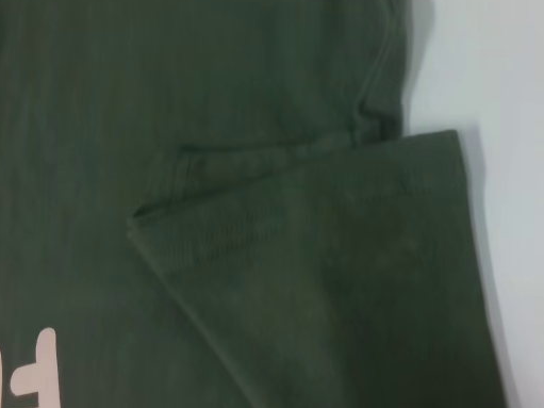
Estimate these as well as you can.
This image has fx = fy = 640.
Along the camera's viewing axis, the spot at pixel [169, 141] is 284 millimetres out.
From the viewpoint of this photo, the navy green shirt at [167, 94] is 292 millimetres away.
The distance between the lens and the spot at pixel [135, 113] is 300 millimetres.
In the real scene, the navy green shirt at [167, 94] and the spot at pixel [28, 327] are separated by 127 millimetres, point to point.
